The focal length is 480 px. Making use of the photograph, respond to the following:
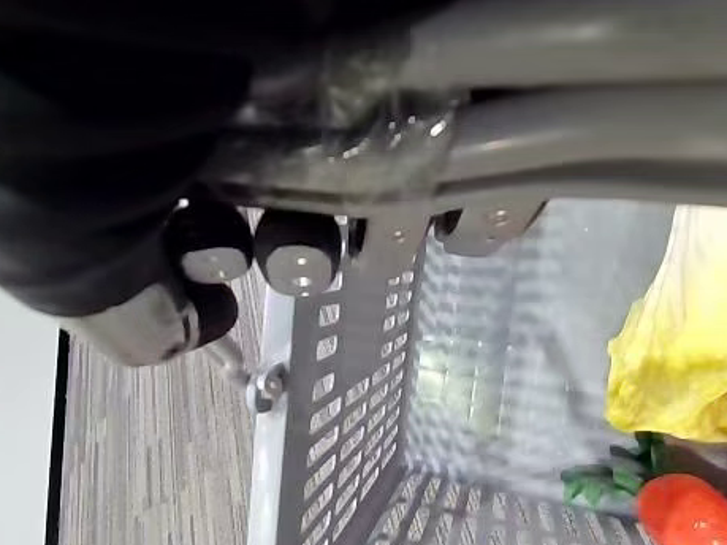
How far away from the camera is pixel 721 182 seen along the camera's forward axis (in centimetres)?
6.8

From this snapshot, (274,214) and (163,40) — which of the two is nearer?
(163,40)

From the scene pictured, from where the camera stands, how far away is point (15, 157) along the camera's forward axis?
0.05m

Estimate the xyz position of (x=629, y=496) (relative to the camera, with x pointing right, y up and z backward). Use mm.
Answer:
(148, -126, -290)

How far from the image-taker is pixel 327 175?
7.5 cm

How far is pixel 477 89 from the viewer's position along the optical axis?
0.219 feet

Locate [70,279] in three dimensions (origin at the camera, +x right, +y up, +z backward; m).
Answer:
(-0.042, -0.001, -0.065)

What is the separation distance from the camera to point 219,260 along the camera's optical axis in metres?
0.09

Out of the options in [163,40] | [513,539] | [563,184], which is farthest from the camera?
[513,539]

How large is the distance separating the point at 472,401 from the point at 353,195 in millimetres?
282

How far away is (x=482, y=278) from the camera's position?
322 millimetres

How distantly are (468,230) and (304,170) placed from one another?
0.111 ft

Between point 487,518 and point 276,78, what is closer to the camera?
point 276,78

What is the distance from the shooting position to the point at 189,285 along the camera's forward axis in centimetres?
9.4

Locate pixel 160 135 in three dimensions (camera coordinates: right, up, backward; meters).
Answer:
(-0.024, 0.017, -0.057)

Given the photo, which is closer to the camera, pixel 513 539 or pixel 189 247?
pixel 189 247

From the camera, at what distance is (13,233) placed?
2.13 inches

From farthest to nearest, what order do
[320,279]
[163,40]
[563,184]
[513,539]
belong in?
[513,539], [320,279], [563,184], [163,40]

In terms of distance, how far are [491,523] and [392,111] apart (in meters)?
0.29

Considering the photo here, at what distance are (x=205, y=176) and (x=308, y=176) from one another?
0.058ft

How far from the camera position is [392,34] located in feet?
0.21

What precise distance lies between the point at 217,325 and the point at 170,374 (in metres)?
1.22

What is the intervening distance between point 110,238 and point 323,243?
3.9 centimetres
